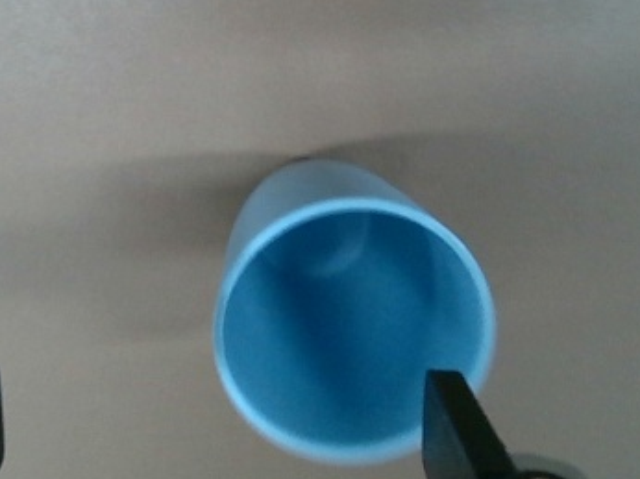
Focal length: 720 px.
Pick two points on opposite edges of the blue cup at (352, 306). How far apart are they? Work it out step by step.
True size ≈ 7.3 cm
Endpoints: (259, 432), (424, 211)
Apparent size = √((424 - 259)² + (432 - 211)²) = 276 px
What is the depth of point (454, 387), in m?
0.139
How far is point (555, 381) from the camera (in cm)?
30.9
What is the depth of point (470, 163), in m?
0.290
